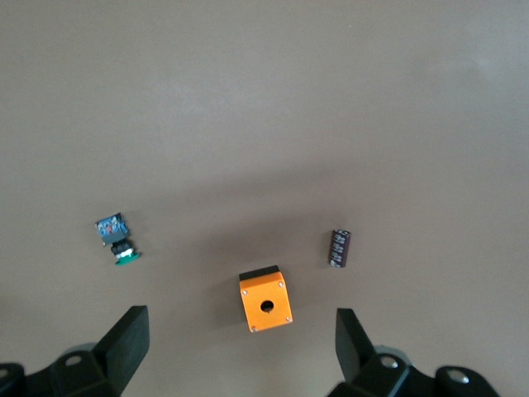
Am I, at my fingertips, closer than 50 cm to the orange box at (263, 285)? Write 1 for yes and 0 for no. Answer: 1
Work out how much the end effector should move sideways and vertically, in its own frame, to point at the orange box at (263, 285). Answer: 0.9 cm right; 11.7 cm down
